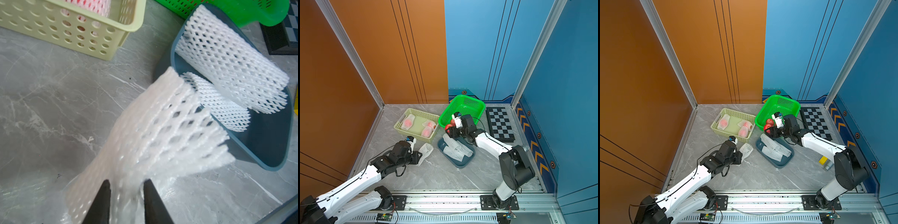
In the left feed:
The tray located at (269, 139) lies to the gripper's right.
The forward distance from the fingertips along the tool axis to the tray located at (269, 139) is 6 inches.
